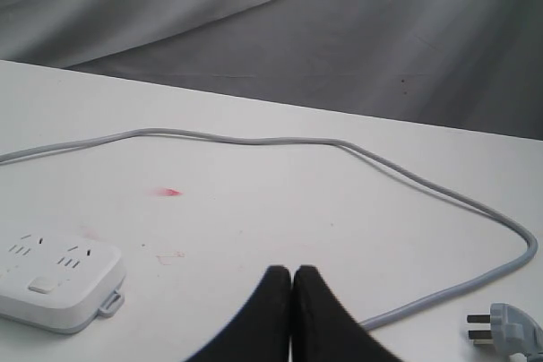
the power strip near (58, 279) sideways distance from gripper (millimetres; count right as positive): -161
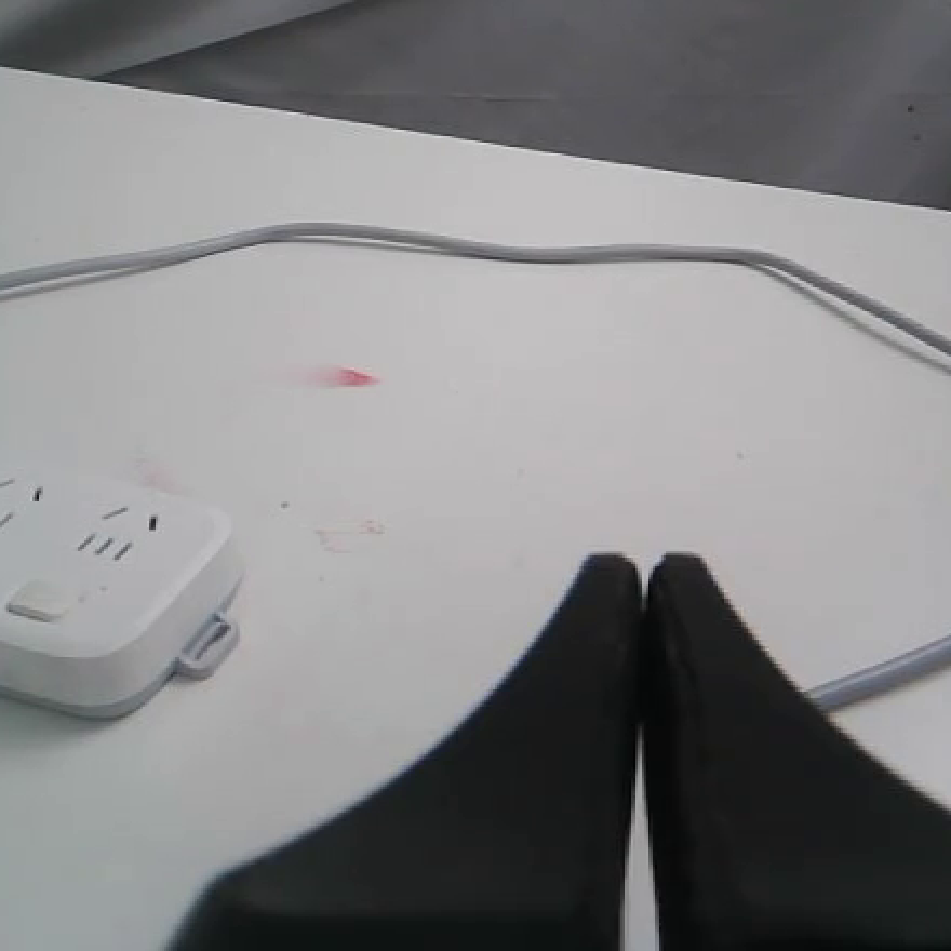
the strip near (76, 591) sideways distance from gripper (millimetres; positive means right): -162
